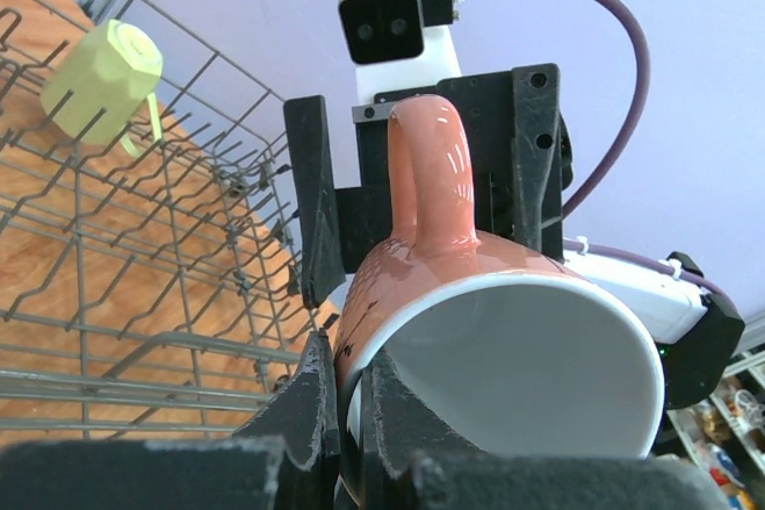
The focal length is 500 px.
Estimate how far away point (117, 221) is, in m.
0.556
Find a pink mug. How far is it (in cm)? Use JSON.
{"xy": [522, 353], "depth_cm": 15.8}
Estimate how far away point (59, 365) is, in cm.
41.7
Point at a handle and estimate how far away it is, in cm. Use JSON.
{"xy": [431, 173], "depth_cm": 12.0}
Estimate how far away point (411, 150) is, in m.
0.124
